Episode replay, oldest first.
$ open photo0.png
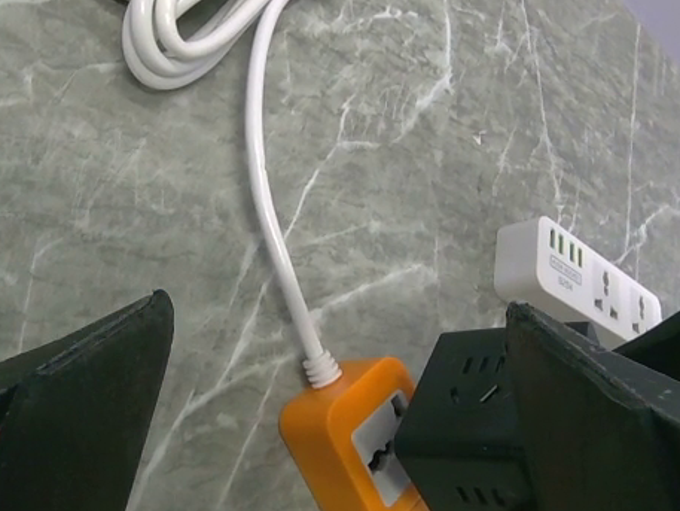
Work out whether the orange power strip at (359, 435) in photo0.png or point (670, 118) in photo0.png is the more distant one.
Point (670, 118) in photo0.png
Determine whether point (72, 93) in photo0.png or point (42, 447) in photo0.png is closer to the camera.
Point (42, 447) in photo0.png
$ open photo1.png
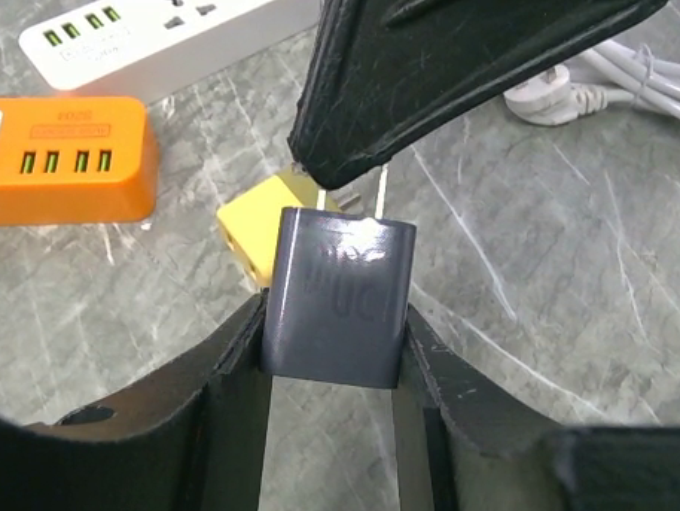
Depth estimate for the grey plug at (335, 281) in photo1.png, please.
12.7 centimeters
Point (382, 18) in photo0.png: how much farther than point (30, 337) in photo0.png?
14.9 centimeters
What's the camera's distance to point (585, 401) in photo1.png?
24.6 centimeters
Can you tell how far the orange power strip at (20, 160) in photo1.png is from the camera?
24.9 centimeters
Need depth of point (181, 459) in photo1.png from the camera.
6.8 centimeters
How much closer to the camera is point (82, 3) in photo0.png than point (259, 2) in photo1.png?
8.5 centimeters
